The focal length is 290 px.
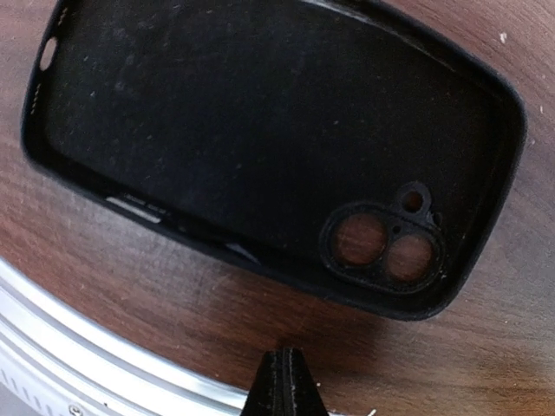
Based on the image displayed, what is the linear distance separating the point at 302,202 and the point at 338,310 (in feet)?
0.122

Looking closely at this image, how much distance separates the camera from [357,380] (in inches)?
3.77

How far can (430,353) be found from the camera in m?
0.092

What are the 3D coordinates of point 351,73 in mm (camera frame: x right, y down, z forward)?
(19, -36, 73)

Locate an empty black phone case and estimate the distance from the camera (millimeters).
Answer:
(260, 147), 79 millimeters

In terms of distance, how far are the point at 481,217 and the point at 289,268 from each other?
0.205 ft

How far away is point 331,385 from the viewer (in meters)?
0.097

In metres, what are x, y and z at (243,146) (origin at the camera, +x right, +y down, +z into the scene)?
(-0.011, -0.016, 0.079)

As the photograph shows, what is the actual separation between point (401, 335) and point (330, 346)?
2.5 centimetres

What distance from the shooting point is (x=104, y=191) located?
0.082m

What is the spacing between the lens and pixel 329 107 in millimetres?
75

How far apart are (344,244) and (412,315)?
3.3 cm

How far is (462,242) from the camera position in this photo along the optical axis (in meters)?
0.081

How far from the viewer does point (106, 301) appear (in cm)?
9.4

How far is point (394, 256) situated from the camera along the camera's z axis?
0.275 ft
